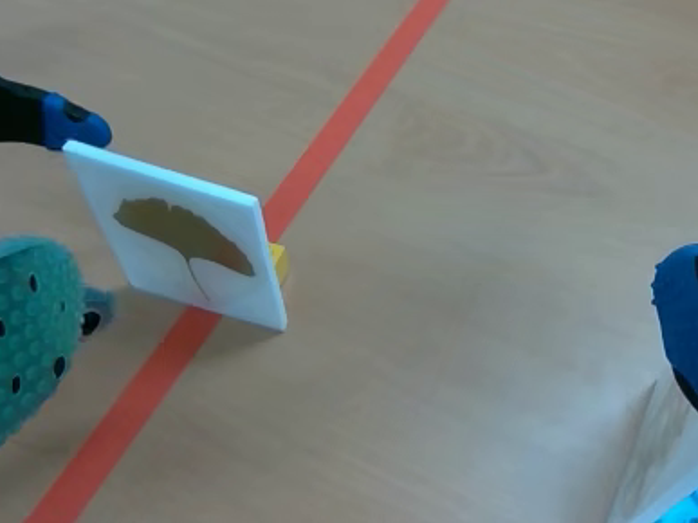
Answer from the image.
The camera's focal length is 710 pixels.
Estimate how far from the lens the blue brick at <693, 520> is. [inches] 10.9 inches.
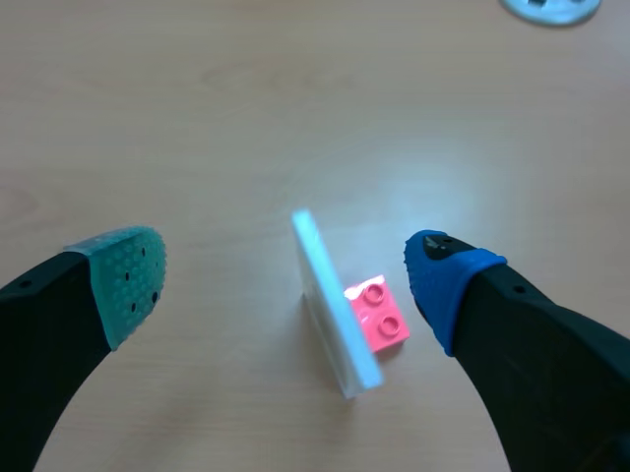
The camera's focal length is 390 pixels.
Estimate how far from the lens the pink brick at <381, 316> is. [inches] 7.7 inches.
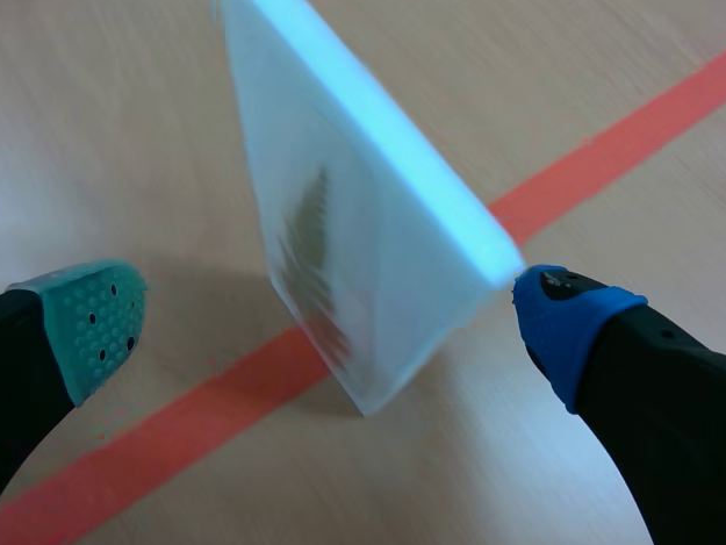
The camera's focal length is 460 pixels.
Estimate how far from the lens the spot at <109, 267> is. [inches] 4.2 inches.
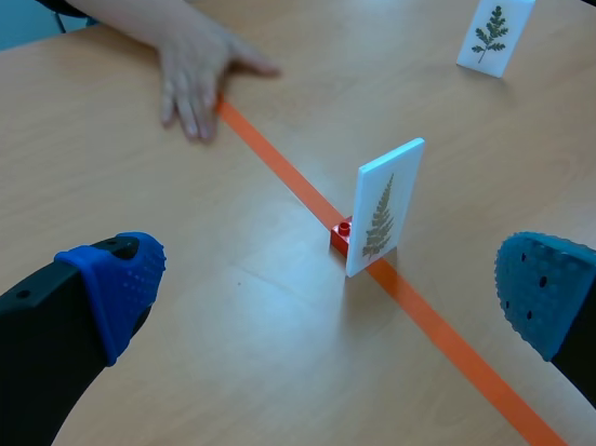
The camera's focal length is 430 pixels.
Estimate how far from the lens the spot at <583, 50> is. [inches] 22.6 inches.
